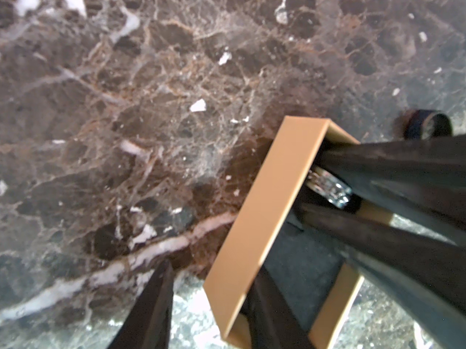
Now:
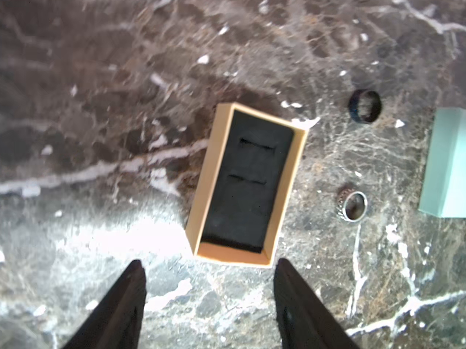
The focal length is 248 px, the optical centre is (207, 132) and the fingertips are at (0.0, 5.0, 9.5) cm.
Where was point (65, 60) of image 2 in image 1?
out of view
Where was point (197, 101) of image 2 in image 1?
[195, 167]
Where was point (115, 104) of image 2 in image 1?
[70, 196]
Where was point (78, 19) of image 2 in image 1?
out of view
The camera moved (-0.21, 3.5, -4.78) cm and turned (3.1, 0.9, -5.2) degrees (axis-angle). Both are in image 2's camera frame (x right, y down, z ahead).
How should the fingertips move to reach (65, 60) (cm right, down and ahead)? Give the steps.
In image 1: out of view, so can't triangulate
Depth by eye ≈ 12.5 cm
Right of the camera ≈ -7.1 cm
Down from the camera ≈ -3.4 cm
Offset = (right, down, depth) − fingertips = (-7.1, -3.4, 12.5) − (0.0, 5.0, 9.5) = (-7.1, -8.4, 3.0) cm
Is that point where the fingertips would close? no
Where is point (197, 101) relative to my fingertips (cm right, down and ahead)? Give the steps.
In image 1: (195, 167)
Lens distortion: small
Without the rotation = (195, 167) rotated by (-3.1, -0.9, 5.2) degrees = (187, 179)
Disparity in y = 179 − 101 = 78 px
Pixels from centre = 179 − 132 = 47 px
Depth = (focal length × move down − pixels from centre × move ahead) / disparity = (248 × 3.5 − 47 × (-4.78)) / 78 = (868 − (-224.66)) / 78 = 1092.66 / 78 = 14.0 cm
Right of the camera = (x − centre x) × depth / focal length = (197 − 207) × 14.0 / 248 = -0.6 cm
Down from the camera = (y − centre y) × depth / focal length = (101 − 132) × 14.0 / 248 = -1.8 cm
Offset = (right, down, depth) − fingertips = (-0.6, -1.8, 14.0) − (0.0, 5.0, 9.5) = (-0.6, -6.8, 4.5) cm
Is that point where the fingertips would close? no
